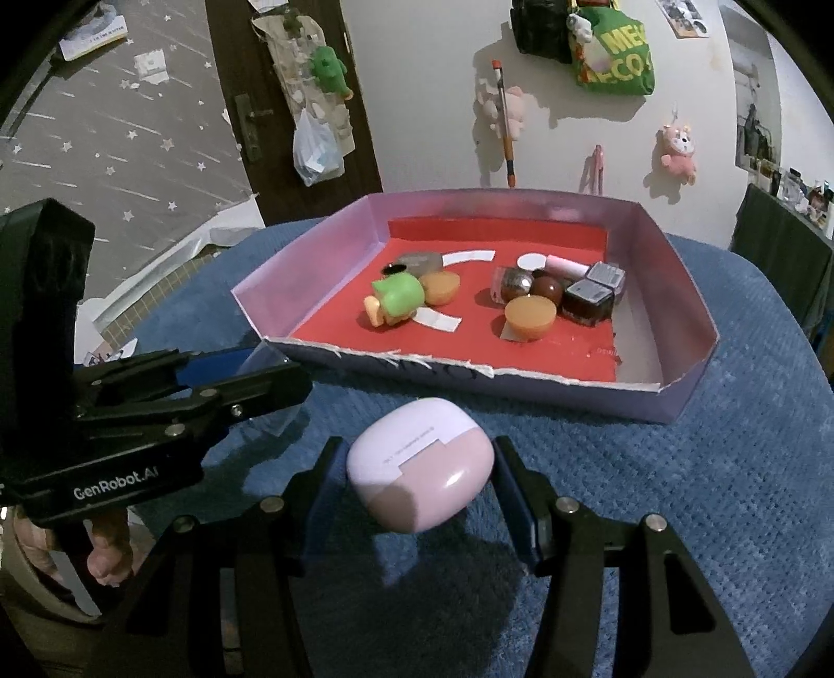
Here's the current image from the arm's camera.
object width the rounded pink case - 49 mm.
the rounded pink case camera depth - 100 mm.
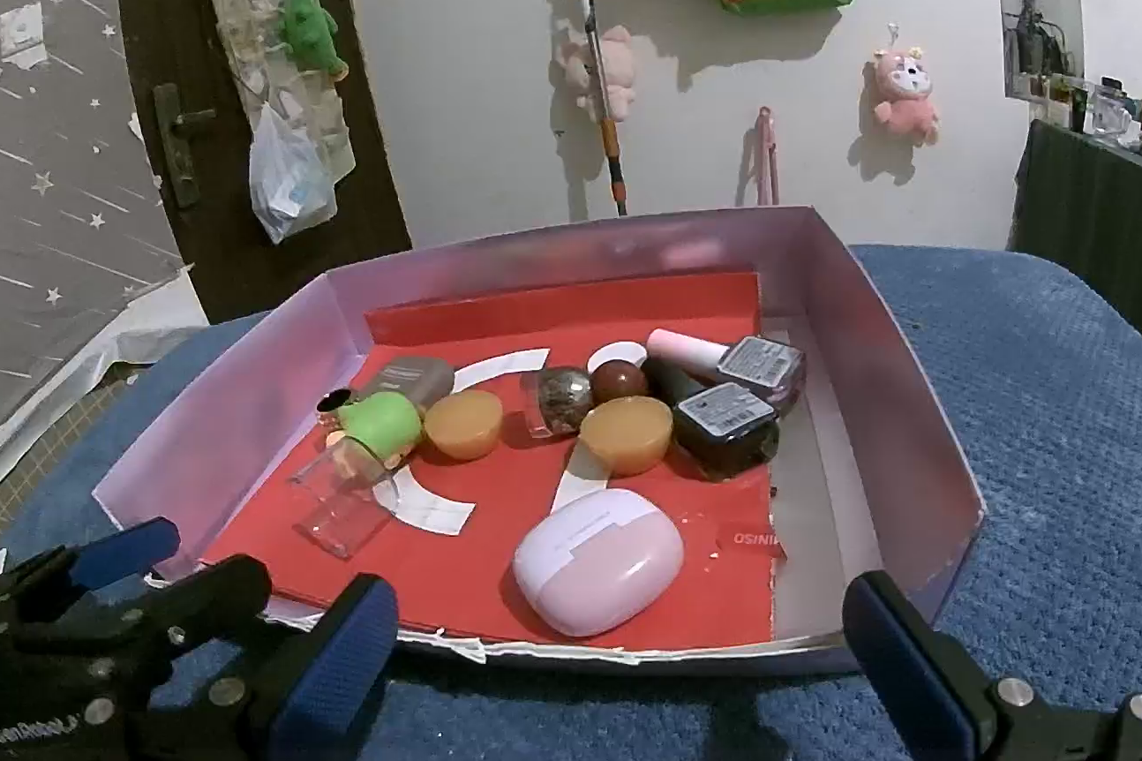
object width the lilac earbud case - 50 mm.
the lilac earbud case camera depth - 156 mm.
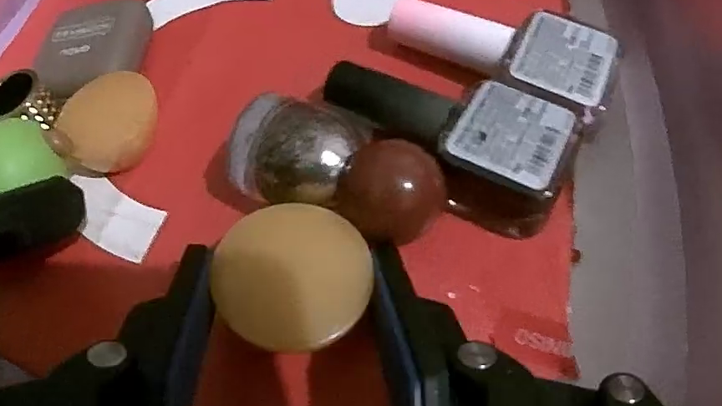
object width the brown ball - 25 mm.
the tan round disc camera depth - 111 mm.
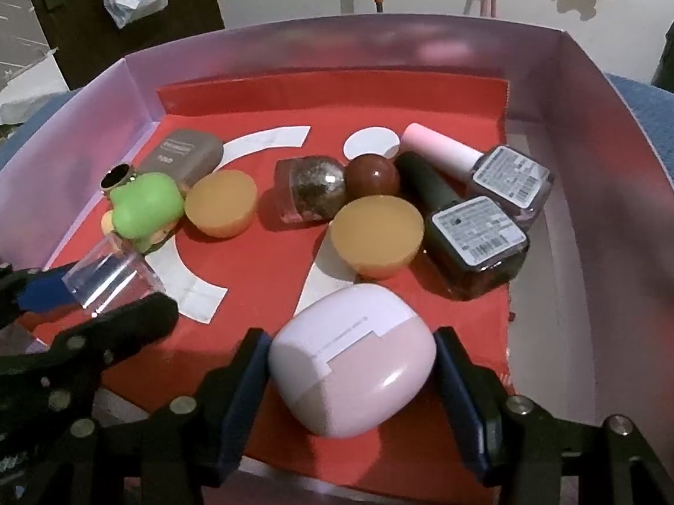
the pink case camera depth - 101 mm.
